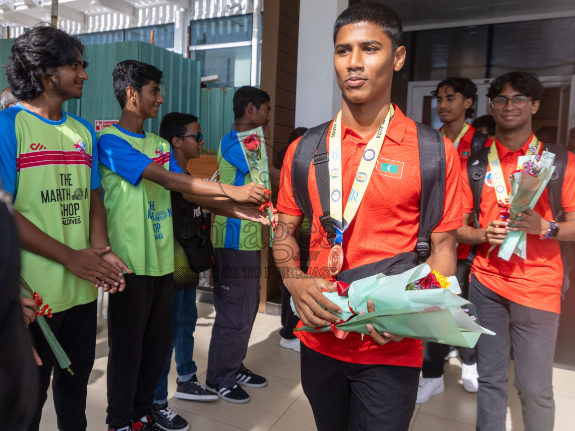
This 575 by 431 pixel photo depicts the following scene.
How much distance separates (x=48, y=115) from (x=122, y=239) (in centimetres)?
76

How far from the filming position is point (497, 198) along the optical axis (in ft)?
8.82

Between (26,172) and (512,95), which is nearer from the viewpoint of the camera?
(26,172)

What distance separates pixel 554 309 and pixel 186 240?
218 cm

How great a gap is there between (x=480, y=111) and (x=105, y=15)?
1244cm

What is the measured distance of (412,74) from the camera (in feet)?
29.7

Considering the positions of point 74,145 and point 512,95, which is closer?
point 74,145

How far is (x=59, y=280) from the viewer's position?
1945mm

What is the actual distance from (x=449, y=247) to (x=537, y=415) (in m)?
1.52

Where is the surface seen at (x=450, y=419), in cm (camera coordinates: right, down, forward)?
(112, 140, 322)

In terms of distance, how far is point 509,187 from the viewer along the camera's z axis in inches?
106

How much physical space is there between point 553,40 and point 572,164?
23.0ft

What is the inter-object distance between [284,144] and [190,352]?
2.62 metres

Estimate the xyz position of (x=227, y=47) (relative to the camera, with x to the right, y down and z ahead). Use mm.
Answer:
(-1731, -4863, 12717)

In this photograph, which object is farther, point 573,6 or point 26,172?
point 573,6

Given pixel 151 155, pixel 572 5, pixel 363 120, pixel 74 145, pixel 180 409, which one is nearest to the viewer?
pixel 363 120

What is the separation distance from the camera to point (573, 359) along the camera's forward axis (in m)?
4.35

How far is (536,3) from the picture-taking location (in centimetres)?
775

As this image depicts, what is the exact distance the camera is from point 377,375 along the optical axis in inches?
62.8

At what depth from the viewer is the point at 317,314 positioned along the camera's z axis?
61.0 inches

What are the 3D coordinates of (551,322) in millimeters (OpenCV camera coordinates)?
(1381, 559, 2472)

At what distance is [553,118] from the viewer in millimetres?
8428

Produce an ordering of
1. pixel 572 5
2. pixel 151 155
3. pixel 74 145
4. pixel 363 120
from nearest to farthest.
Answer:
pixel 363 120 → pixel 74 145 → pixel 151 155 → pixel 572 5
